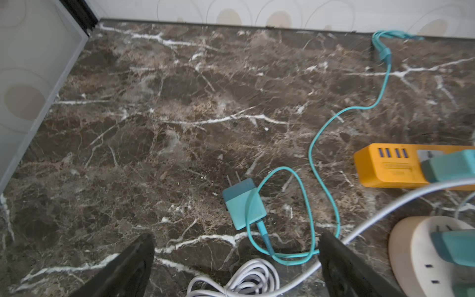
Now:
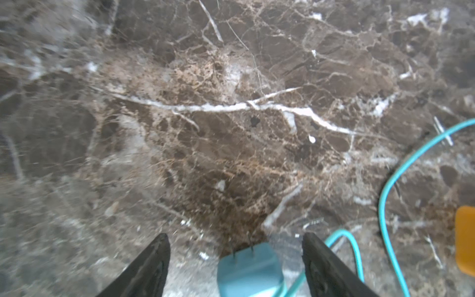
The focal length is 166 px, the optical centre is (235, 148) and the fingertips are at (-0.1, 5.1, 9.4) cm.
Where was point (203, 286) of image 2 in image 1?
[215, 210]
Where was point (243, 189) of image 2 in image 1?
[233, 157]
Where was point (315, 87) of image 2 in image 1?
[264, 104]
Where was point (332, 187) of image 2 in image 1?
[281, 150]
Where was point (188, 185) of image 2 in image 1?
[203, 158]
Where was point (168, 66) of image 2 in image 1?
[189, 105]
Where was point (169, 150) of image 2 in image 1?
[192, 143]
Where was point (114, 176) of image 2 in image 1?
[164, 159]
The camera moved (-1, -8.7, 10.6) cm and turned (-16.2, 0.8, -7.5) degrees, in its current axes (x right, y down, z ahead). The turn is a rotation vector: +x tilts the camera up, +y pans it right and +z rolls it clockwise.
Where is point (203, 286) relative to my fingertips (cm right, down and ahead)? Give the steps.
In image 1: (215, 210)
Lens distortion: small
Corrected for the turn = (215, 210) rotated by (16.2, -0.8, 7.5) degrees = (209, 158)
Shift in y = 158 - 286 = -128 px
Pixels from centre = 158 - 148 = 10 px
Depth = (focal length * move down - pixels from centre * move ahead) / shift = (166 * (-8.7) - 10 * 10.6) / (-128) = (-1444.2 - 106) / (-128) = -1550.2 / (-128) = 12.1 cm
Right of the camera ≈ -2.3 cm
Down from the camera ≈ 9.4 cm
From the fingertips = (right, down, depth) - fingertips = (-2.3, 9.4, 12.1) - (-0.1, 5.1, 9.4) = (-2.2, 4.3, 2.7) cm
Between the fingers? no
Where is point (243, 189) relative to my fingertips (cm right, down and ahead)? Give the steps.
In image 1: (233, 157)
Lens distortion: small
Corrected for the turn = (233, 157) rotated by (16.2, -0.8, 7.5) degrees = (233, 109)
Shift in y = 109 - 189 = -80 px
Pixels from centre = 109 - 148 = -39 px
Depth = (focal length * move down - pixels from centre * move ahead) / shift = (166 * (-8.7) - (-39) * 10.6) / (-80) = (-1444.2 - (-413.4)) / (-80) = -1030.8 / (-80) = 12.9 cm
Right of the camera ≈ 0.7 cm
Down from the camera ≈ 3.0 cm
From the fingertips = (right, down, depth) - fingertips = (0.7, 3.0, 12.9) - (-0.1, 5.1, 9.4) = (0.8, -2.1, 3.5) cm
Between the fingers? no
